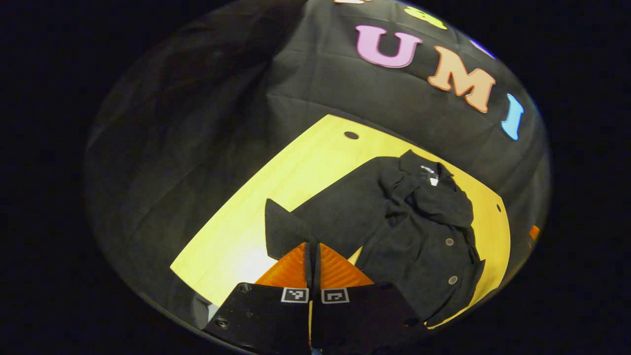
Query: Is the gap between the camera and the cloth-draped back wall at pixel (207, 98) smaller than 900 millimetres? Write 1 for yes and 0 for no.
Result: 1
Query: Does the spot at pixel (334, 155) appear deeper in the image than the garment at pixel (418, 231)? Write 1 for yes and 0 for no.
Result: 1
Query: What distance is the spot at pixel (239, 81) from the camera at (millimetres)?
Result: 486 millimetres.
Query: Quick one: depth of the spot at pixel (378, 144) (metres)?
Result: 0.458 metres.
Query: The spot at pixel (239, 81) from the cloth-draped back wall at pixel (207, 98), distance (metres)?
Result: 0.189 metres.
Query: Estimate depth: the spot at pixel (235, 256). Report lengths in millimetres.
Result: 180 millimetres.
